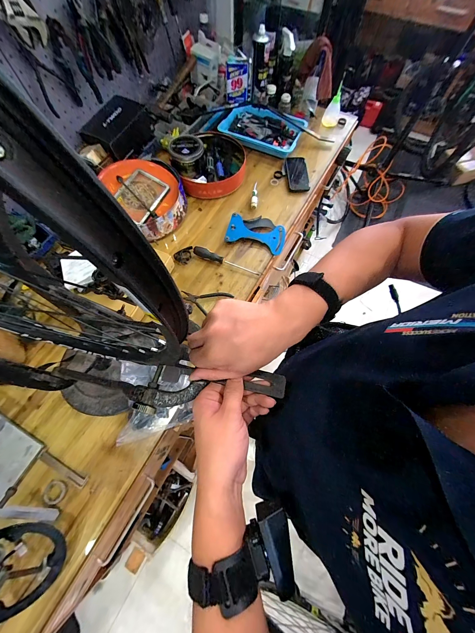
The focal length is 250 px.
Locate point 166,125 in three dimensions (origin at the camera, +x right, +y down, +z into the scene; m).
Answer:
(-0.279, -0.749, 0.969)

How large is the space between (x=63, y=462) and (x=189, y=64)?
1.44 metres

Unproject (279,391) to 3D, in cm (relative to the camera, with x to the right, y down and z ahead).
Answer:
(5.1, 9.1, 30.1)

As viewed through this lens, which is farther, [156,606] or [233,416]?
[156,606]

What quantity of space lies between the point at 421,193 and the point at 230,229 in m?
2.34

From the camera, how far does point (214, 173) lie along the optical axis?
93.3 centimetres

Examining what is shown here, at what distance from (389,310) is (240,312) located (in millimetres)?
333

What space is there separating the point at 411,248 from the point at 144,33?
117.4 cm

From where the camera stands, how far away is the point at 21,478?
57.9 cm

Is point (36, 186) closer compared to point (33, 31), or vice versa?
point (33, 31)

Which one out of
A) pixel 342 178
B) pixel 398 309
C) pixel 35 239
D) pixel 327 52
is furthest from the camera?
pixel 342 178

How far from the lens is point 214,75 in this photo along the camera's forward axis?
1.04m

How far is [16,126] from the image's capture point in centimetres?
69.5

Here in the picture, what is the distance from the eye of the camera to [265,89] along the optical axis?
3.458 feet

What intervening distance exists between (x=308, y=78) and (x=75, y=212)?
1.15 m

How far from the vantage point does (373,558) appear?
0.569 feet

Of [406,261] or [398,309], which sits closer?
[406,261]

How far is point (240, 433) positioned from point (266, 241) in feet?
2.28

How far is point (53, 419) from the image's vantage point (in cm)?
62.7

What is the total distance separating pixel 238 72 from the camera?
3.206 feet

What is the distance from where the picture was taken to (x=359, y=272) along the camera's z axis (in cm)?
32.1

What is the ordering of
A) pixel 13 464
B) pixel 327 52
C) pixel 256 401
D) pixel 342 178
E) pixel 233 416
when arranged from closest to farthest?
1. pixel 233 416
2. pixel 256 401
3. pixel 13 464
4. pixel 327 52
5. pixel 342 178

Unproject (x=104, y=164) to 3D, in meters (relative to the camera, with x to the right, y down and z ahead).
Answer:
(-0.462, -0.530, 0.860)
